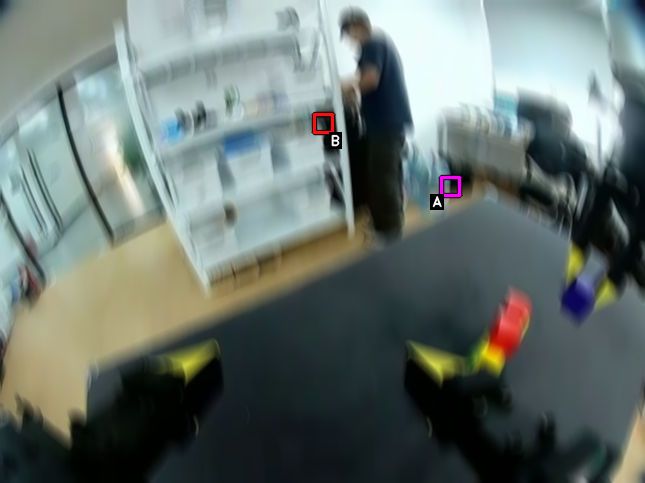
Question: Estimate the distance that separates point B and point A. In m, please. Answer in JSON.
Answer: {"result_m": 1.28}

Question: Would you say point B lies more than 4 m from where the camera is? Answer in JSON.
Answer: {"result": false}

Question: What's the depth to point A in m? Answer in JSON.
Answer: {"result_m": 2.12}

